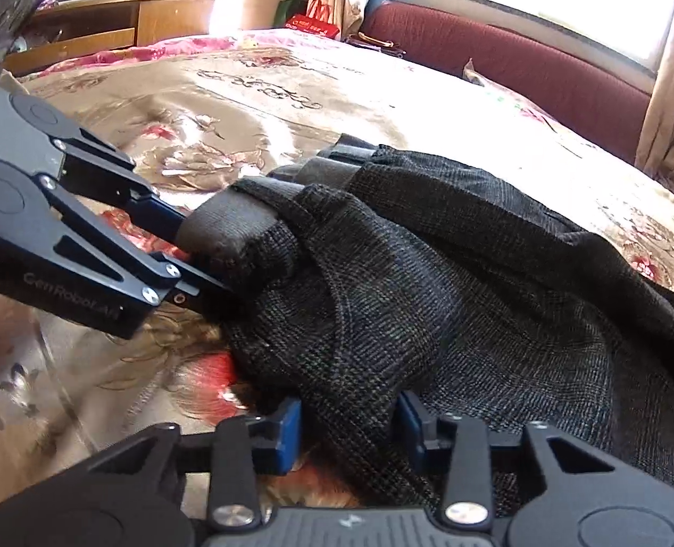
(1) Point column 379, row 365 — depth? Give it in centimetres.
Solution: It's about 14.2 centimetres away.
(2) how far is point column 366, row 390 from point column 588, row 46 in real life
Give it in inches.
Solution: 87.7 inches
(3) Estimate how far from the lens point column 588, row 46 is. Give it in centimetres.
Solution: The camera is 149.2 centimetres from point column 588, row 46.
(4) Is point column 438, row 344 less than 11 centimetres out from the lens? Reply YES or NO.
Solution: NO
